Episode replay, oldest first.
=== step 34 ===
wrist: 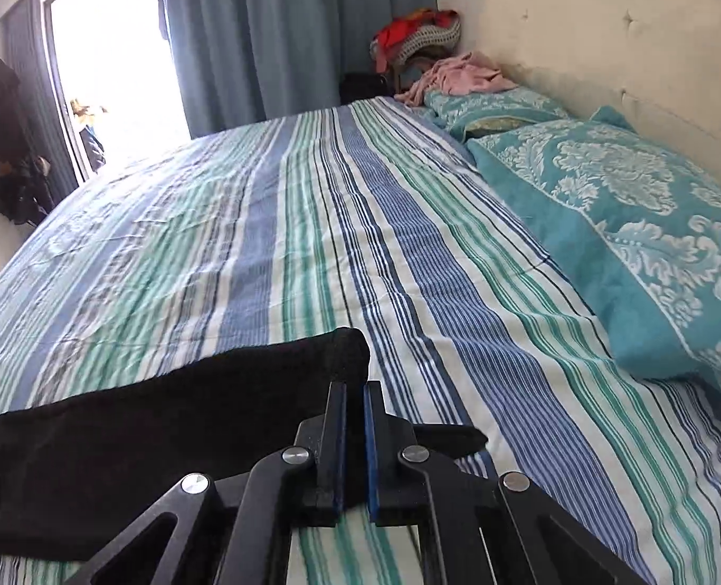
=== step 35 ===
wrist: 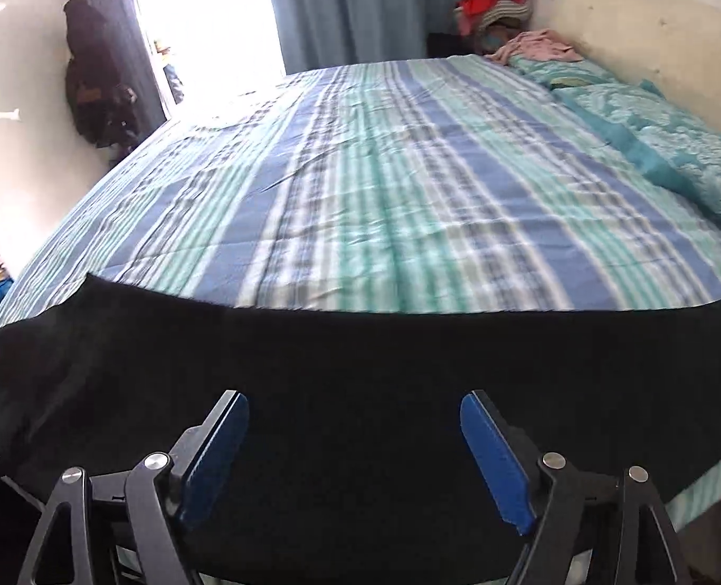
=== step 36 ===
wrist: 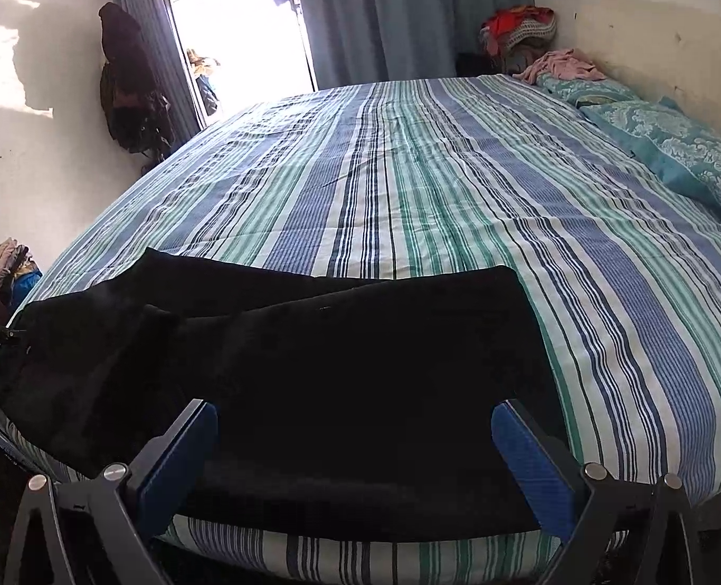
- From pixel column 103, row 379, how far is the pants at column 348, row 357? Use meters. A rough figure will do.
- 0.21 meters
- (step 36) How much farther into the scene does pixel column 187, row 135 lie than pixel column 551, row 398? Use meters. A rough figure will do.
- 2.10 meters
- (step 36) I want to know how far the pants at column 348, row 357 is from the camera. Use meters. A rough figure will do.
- 0.21 meters
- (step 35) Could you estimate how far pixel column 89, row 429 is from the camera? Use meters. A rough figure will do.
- 0.17 meters
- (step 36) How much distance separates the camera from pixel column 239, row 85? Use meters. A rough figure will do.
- 2.71 meters
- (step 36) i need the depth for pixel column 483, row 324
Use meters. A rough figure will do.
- 0.21 meters
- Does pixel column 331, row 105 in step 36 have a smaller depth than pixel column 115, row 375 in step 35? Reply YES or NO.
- NO
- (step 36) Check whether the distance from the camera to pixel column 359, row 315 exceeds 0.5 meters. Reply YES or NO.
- NO
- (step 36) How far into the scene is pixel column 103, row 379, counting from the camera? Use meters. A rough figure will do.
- 0.21 meters
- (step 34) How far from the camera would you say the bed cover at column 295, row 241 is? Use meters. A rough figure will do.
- 0.41 meters
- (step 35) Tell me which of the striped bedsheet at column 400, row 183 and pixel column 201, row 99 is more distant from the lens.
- pixel column 201, row 99
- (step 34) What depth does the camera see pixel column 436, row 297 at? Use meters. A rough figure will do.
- 0.29 meters
